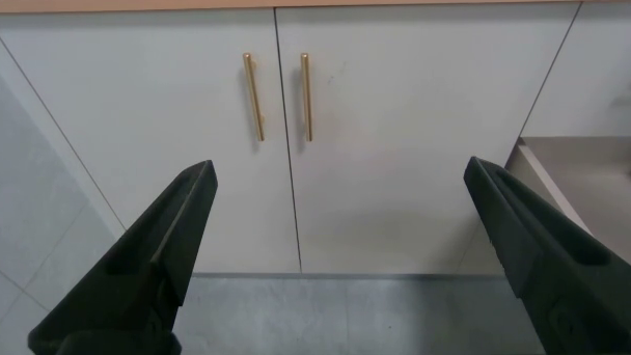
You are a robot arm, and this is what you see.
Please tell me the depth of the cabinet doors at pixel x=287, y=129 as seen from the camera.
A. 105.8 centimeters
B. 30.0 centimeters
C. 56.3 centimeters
C
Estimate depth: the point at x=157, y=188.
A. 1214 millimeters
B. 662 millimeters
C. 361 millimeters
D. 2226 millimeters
B
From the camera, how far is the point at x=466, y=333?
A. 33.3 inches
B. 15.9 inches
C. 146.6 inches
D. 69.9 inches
A
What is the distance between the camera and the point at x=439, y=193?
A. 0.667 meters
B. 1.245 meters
A
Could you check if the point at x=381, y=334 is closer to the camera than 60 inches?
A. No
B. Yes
B
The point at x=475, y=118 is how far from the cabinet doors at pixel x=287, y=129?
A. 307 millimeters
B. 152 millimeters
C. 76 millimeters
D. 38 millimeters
A
